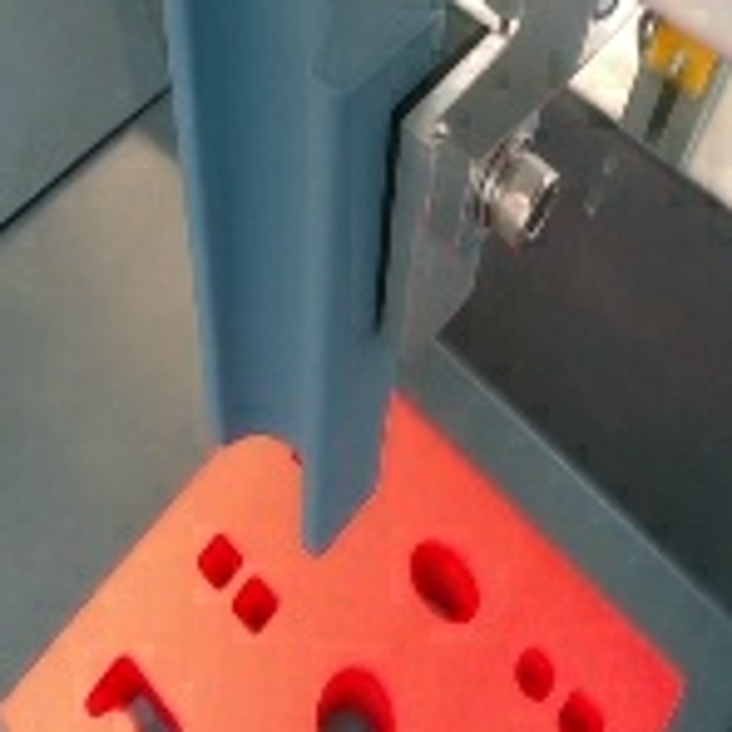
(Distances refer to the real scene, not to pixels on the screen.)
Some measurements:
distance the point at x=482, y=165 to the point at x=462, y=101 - 0.7 cm
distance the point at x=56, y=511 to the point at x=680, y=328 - 34.3 cm
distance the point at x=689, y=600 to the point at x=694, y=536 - 2.9 cm
